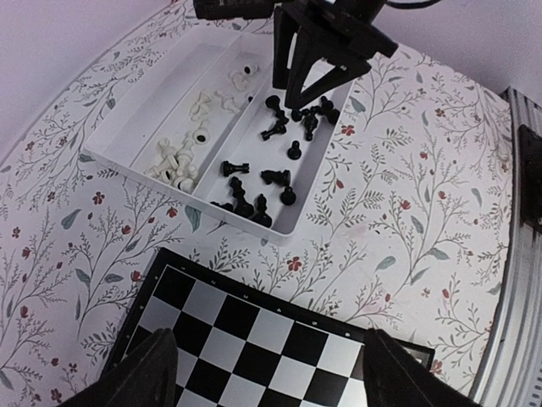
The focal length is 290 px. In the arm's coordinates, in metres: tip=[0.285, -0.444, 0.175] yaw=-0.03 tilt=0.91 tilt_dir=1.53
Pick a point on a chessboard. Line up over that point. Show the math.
Chessboard: pixel (255, 349)
Where the gripper would land: (266, 339)
Error right in the picture ≈ -0.010 m
Error up in the picture ≈ -0.008 m
Picture right, in the arm's axes = (cos(yaw), sin(yaw)) = (cos(-0.03), sin(-0.03)) = (1.000, -0.030)
Picture up, in the arm's axes = (-sin(yaw), cos(yaw)) = (0.030, 1.000)
Move = error right × picture right + error up × picture up = -0.010 × (1.000, -0.030) + (-0.008) × (0.030, 1.000) = (-0.010, -0.008) m
Target = tip + move = (0.285, -0.444) + (-0.010, -0.008) = (0.275, -0.452) m
Distance to move = √((-0.010)² + (-0.008)²) = 0.013 m
Lined up already (within 0.02 m)? 0.013 < 0.02, so yes
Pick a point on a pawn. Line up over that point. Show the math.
Pawn: pixel (260, 208)
Where the gripper would land: (266, 339)
Error right in the picture ≈ -0.007 m
Error up in the picture ≈ 0.126 m
Picture right, in the arm's axes = (cos(yaw), sin(yaw)) = (cos(-0.03), sin(-0.03)) = (1.000, -0.030)
Picture up, in the arm's axes = (-sin(yaw), cos(yaw)) = (0.030, 1.000)
Move = error right × picture right + error up × picture up = -0.007 × (1.000, -0.030) + 0.126 × (0.030, 1.000) = (-0.003, 0.126) m
Target = tip + move = (0.285, -0.444) + (-0.003, 0.126) = (0.282, -0.318) m
Distance to move = √((-0.003)² + 0.126²) = 0.126 m
Lined up already (within 0.02 m)? 0.126 ≥ 0.02, so no
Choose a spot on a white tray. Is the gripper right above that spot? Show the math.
White tray: pixel (151, 112)
Where the gripper would land: (266, 339)
Error right in the picture ≈ -0.156 m
Error up in the picture ≈ 0.268 m
Picture right, in the arm's axes = (cos(yaw), sin(yaw)) = (cos(-0.03), sin(-0.03)) = (1.000, -0.030)
Picture up, in the arm's axes = (-sin(yaw), cos(yaw)) = (0.030, 1.000)
Move = error right × picture right + error up × picture up = -0.156 × (1.000, -0.030) + 0.268 × (0.030, 1.000) = (-0.148, 0.273) m
Target = tip + move = (0.285, -0.444) + (-0.148, 0.273) = (0.137, -0.171) m
Distance to move = √((-0.148)² + 0.273²) = 0.311 m
Lined up (within 0.02 m)? 0.311 ≥ 0.02, so no
